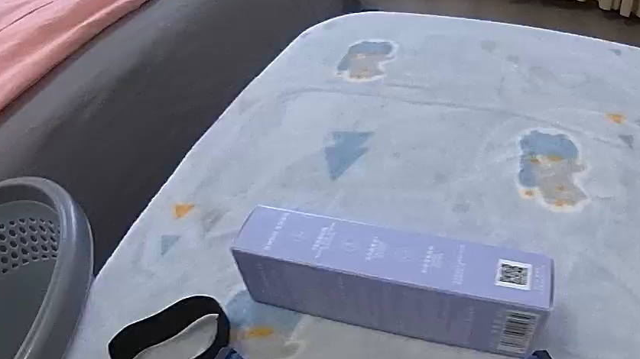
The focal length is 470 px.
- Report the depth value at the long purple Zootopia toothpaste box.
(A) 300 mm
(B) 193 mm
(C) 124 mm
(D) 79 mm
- (B)
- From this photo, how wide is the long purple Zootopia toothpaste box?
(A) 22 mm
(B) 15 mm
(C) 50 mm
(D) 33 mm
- (C)
